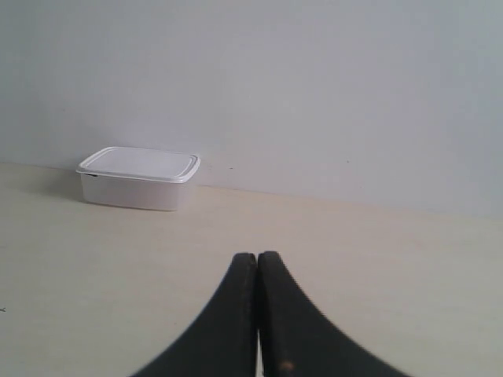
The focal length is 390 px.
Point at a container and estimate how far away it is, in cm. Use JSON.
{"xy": [121, 176], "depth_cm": 62.2}
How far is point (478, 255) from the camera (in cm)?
57.9
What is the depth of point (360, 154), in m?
0.679
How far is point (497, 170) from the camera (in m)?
0.656
